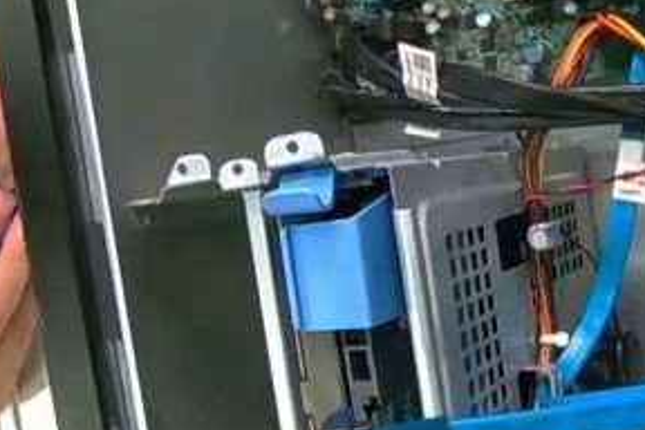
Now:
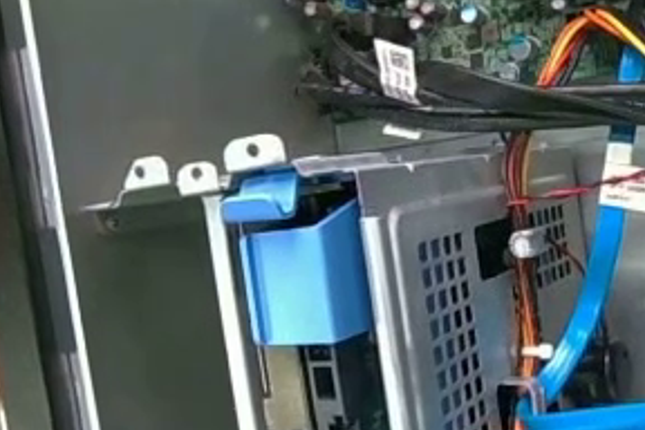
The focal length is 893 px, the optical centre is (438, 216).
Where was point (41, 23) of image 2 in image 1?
[87, 28]
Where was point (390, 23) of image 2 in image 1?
[407, 27]
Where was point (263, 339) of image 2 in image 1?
[301, 325]
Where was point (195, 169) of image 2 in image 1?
[237, 165]
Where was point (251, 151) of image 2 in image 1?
[291, 148]
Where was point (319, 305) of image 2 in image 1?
[355, 292]
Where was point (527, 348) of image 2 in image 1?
[544, 336]
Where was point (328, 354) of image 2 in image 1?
[363, 339]
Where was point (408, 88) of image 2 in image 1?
[430, 89]
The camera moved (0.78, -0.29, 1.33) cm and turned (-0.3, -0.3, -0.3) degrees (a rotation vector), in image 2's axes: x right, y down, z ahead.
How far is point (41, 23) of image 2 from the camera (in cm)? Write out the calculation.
Match in image 1: (87, 28)
Lens distortion: small
Corrected for the turn = (87, 28) rotated by (0.3, 0.3, 0.3) degrees = (93, 22)
Disparity in x = 93 - 41 = 52 px
Pixels from centre = 93 - 438 = -345 px
Depth = (focal length · move right - pixels from centre · move ahead) / disparity = (893 · 0.78 - (-345) · 1.33) / 52 = (696.54 - (-458.85)) / 52 = 1155.39 / 52 = 22.2 cm
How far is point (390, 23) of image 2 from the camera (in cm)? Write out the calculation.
Match in image 1: (407, 27)
Lens distortion: small
Corrected for the turn = (407, 27) rotated by (0.3, 0.3, 0.3) degrees = (413, 22)
Disparity in x = 413 - 390 = 23 px
Pixels from centre = 413 - 438 = -25 px
Depth = (focal length · move right - pixels from centre · move ahead) / disparity = (893 · 0.78 - (-25) · 1.33) / 23 = (696.54 - (-33.25)) / 23 = 729.79 / 23 = 31.7 cm
